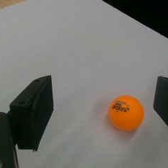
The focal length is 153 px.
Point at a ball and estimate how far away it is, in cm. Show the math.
Position in the image: (126, 113)
Endpoints: (108, 108), (143, 117)
Span in the image = sqrt((143 - 108)**2 + (117 - 108)**2) = 36 px
Real span ~ 3.8 cm
Depth = focal length * real span / span in the image = 153 * 3.8 / 36 = 16.1 cm
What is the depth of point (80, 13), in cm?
30.9
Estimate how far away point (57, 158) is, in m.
0.155
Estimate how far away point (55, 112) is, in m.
0.182
